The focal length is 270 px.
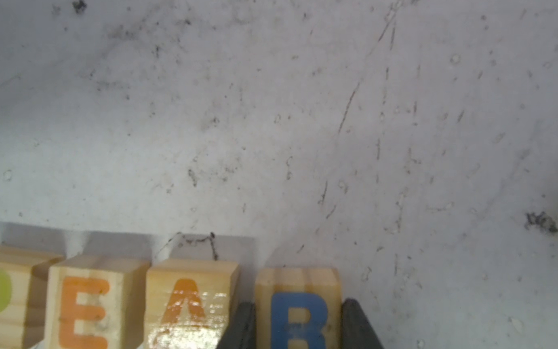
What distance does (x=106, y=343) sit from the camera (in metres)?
0.10

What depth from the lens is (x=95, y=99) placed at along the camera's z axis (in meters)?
0.12

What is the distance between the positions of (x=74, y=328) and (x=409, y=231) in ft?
0.42

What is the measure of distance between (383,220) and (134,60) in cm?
11.9

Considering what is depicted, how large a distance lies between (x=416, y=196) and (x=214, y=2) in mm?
110

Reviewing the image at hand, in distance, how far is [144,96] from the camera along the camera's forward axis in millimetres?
115

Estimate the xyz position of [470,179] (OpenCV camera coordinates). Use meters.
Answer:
(0.075, 0.002, 0.101)

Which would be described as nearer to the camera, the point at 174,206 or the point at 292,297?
the point at 292,297

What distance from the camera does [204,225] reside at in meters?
0.11

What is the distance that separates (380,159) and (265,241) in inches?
2.15

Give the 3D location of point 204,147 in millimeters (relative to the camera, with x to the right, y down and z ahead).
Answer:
(-30, -10, 113)

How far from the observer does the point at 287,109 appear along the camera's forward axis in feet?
0.36

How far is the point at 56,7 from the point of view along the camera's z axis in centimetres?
12.0

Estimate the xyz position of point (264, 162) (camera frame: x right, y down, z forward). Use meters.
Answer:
(-0.005, -0.005, 0.110)

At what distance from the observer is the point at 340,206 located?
0.11 meters

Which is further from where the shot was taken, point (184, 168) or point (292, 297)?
point (184, 168)

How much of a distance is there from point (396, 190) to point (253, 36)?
8.2cm

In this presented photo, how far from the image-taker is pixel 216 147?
11.2 centimetres

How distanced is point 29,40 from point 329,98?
5.12 inches

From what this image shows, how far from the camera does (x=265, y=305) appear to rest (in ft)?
0.31
